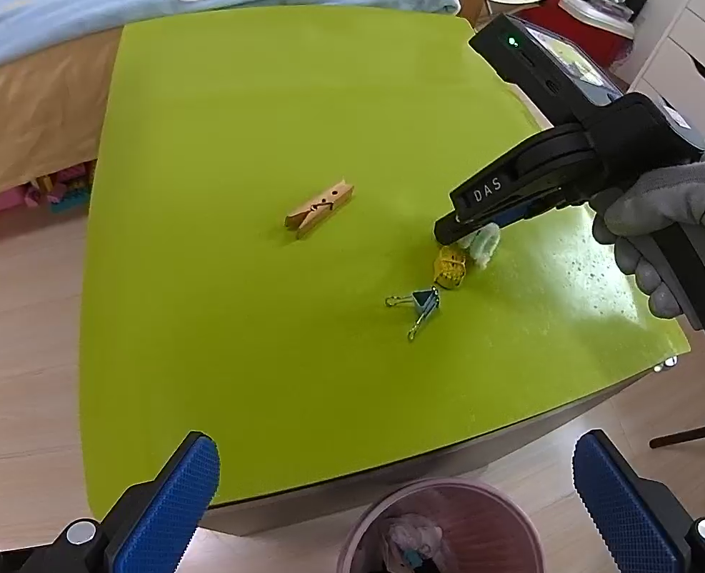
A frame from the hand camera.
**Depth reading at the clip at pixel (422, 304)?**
roughly 0.259 metres

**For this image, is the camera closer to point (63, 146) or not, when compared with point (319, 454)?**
no

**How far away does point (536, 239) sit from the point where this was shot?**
roughly 0.338 metres

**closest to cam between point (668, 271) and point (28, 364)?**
point (668, 271)

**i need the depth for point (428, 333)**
roughly 0.272 metres

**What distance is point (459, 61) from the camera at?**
roughly 0.503 metres

